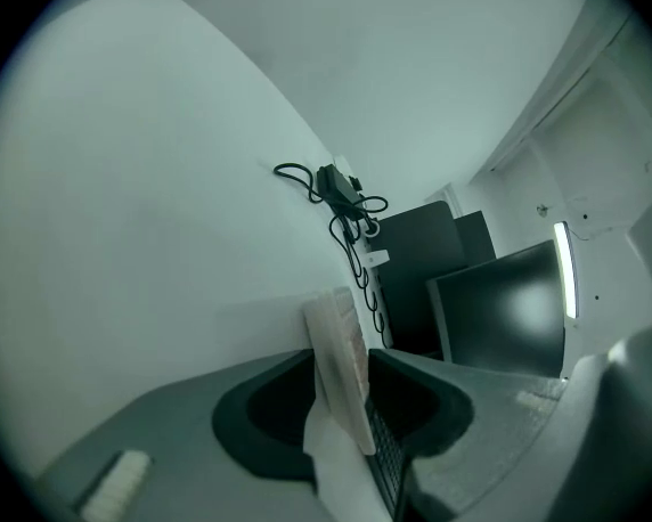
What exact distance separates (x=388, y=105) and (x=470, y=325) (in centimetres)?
116.2

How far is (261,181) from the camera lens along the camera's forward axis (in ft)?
0.44

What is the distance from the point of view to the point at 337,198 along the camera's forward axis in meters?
0.25

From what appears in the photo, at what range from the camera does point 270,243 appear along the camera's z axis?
0.412ft

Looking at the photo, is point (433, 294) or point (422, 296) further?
point (422, 296)

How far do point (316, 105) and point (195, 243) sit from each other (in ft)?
3.39

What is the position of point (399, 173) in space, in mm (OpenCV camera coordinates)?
(707, -864, 1491)

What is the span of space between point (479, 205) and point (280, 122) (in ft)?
10.59

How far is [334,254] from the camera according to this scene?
0.24 metres

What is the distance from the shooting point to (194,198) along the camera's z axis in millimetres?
77

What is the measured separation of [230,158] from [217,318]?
10.5cm

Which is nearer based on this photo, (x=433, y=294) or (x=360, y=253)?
(x=433, y=294)

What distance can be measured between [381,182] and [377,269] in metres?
1.46

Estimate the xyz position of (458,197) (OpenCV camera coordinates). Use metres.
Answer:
(2.103, -1.034, 2.207)

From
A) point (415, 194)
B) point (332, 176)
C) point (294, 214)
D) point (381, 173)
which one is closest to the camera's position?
point (294, 214)

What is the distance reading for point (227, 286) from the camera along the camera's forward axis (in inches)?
3.30

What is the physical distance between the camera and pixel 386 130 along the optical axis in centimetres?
95.5

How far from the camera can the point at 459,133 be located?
104.2cm

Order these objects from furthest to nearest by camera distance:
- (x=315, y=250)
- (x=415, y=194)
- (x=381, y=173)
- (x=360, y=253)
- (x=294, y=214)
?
(x=415, y=194)
(x=381, y=173)
(x=360, y=253)
(x=315, y=250)
(x=294, y=214)

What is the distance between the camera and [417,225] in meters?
0.40

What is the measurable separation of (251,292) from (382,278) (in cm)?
39.6

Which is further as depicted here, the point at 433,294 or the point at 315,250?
the point at 433,294

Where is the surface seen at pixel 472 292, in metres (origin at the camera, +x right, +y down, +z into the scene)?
(0.254, 0.055, 0.237)
